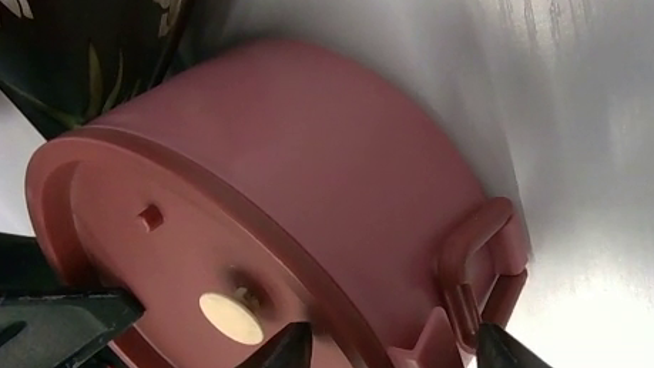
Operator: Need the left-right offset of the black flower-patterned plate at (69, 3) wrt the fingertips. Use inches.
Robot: Roughly 4.8 inches to the left.
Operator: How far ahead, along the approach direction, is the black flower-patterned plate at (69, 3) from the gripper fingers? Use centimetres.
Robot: The black flower-patterned plate at (69, 3): 12.6 centimetres.
